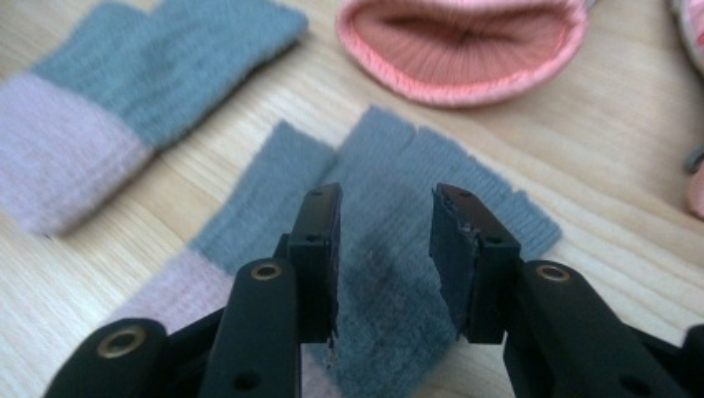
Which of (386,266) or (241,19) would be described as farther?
(241,19)

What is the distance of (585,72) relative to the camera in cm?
18.5

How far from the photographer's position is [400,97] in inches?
6.98

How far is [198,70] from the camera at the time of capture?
17.0 cm

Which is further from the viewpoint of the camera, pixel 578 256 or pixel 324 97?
pixel 324 97

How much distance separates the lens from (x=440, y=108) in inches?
6.83

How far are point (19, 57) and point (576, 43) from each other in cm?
27.0

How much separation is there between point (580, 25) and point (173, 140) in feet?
0.566

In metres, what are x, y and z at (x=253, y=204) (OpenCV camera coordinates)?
(-0.041, 0.003, 0.150)

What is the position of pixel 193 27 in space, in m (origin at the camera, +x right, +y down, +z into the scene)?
(-0.081, -0.088, 0.185)

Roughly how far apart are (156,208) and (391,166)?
3.88 inches

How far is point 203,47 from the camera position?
17.7cm

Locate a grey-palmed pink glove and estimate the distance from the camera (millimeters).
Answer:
(465, 40), 155 millimeters

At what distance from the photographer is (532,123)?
0.169 m

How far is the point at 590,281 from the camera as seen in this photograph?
135 millimetres

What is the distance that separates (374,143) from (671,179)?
13.2cm

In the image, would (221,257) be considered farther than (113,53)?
No

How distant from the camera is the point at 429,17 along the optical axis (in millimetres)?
153
